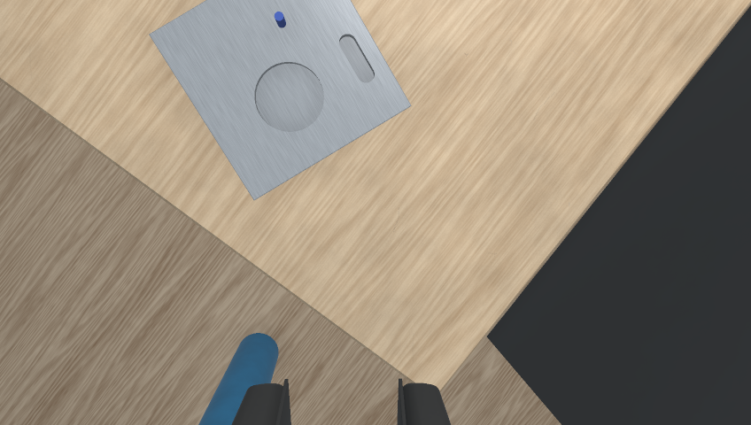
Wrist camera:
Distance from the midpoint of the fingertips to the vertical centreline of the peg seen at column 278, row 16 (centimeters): 14.1
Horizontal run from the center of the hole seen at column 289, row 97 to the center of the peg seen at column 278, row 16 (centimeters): 4.9
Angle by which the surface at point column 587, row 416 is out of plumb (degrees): 0
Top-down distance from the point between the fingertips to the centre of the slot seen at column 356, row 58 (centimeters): 11.5
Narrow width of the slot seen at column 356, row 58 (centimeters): 1.2
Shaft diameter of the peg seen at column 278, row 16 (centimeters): 0.6
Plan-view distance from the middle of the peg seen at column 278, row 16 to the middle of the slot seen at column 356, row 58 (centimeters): 5.5
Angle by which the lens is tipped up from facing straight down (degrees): 7
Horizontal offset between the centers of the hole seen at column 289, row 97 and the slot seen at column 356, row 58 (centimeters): 5.3
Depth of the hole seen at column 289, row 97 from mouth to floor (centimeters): 0.6
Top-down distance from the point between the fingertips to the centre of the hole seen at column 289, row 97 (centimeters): 9.3
